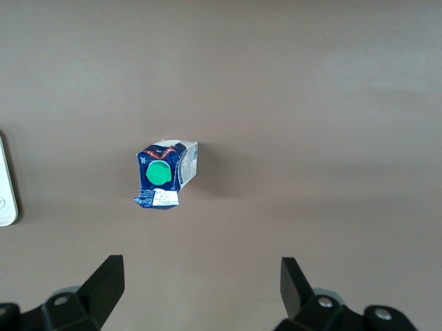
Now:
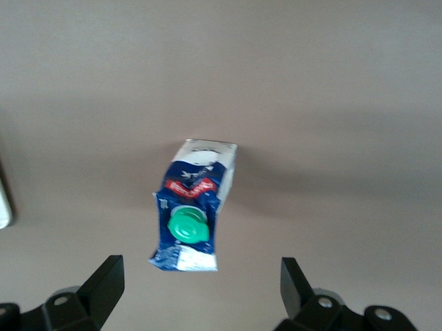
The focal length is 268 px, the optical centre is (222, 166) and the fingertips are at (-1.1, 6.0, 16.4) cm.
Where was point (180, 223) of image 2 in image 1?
[153, 171]
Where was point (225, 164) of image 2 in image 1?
[186, 146]
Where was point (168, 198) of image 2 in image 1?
[146, 157]
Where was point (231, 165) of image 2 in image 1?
[193, 155]
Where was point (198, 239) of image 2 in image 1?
[165, 181]
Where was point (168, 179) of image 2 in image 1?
[146, 150]
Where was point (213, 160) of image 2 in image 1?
[176, 142]
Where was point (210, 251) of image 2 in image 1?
[174, 189]
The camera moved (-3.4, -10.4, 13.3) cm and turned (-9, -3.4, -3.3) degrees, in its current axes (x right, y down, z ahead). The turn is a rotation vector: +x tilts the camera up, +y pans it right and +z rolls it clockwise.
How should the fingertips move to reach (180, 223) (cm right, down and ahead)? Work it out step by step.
Same point in image 1: (153, 171)
Lens distortion: small
With the camera's turn undone = (153, 171) rotated by (9, 3.4, 3.3) degrees = (170, 125)
Shift in y = 125 − 223 = -98 px
Pixels from centre = 125 − 166 = -41 px
Depth = (focal length × move down − pixels from centre × move ahead) ÷ shift = (268 × (-10.4) − (-41) × 13.3) ÷ (-98) = (-2787.2 − (-545.3)) ÷ (-98) = -2241.9 ÷ (-98) = 22.9 cm
Right of the camera = (x − centre x) × depth ÷ focal length = (180 − 222) × 22.9 ÷ 268 = -3.6 cm
Down from the camera = (y − centre y) × depth ÷ focal length = (223 − 166) × 22.9 ÷ 268 = 4.9 cm
Offset = (right, down, depth) − fingertips = (-3.6, 4.9, 22.9) − (-1.1, 6.0, 16.4) = (-2.5, -1.1, 6.5) cm
Between the fingers? no
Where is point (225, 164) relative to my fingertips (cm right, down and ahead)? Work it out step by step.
Same point in image 1: (186, 146)
Lens distortion: small
With the camera's turn undone = (186, 146) rotated by (9, 3.4, 3.3) degrees = (204, 101)
Shift in y = 101 − 164 = -63 px
Pixels from centre = 101 − 166 = -65 px
Depth = (focal length × move down − pixels from centre × move ahead) ÷ shift = (268 × (-10.4) − (-65) × 13.3) ÷ (-63) = (-2787.2 − (-864.5)) ÷ (-63) = -1922.7 ÷ (-63) = 30.5 cm
Right of the camera = (x − centre x) × depth ÷ focal length = (225 − 222) × 30.5 ÷ 268 = 0.3 cm
Down from the camera = (y − centre y) × depth ÷ focal length = (164 − 166) × 30.5 ÷ 268 = -0.2 cm
Offset = (right, down, depth) − fingertips = (0.3, -0.2, 30.5) − (-1.1, 6.0, 16.4) = (1.4, -6.2, 14.1) cm
Between the fingers? no
